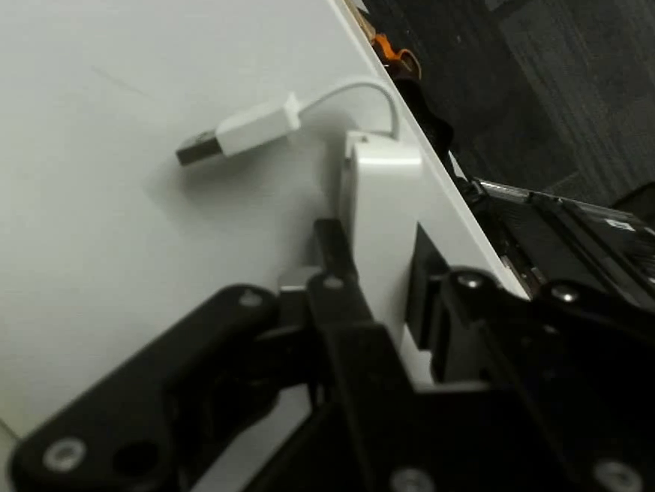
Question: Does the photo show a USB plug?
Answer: yes

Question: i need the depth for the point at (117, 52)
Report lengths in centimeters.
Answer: approx. 15.0 cm

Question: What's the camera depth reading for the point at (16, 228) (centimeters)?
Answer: approx. 15.9 cm

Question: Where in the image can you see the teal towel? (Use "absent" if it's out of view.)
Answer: absent

